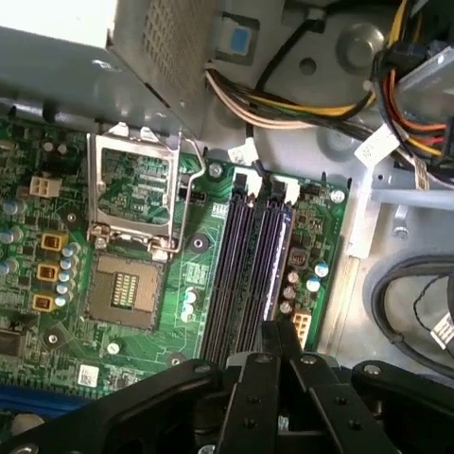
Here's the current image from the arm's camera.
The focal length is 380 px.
- In which direction, rightward or leftward from the camera, would a sideways sweep of the ram bring it into contact with the empty processor socket?
- leftward
- Suppose a toss meant for the empty processor socket hit the ram instead. Did it go wide to the right or left of the target, as seen by the camera?
- right
